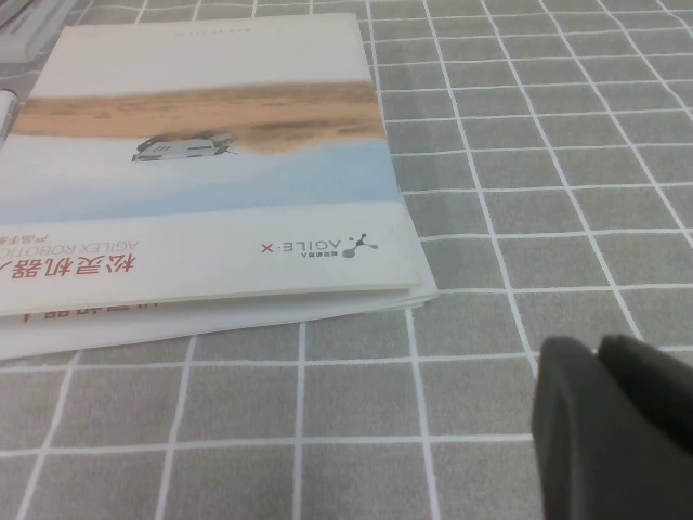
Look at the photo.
**Question:** What is the distance between the camera and the surface at (x=314, y=228)?
**Answer:** 0.322 metres.

**Question:** Could you tell me how far apart the surface at (x=173, y=191) and the surface at (x=152, y=416) really are?
**Answer:** 0.134 metres.

**Question:** Depth to the surface at (x=659, y=77), please.
**Answer:** 0.464 metres.

**Question:** ok so the surface at (x=55, y=129) and the surface at (x=152, y=416), which one is further away from the camera in this shot
**Answer:** The surface at (x=55, y=129).

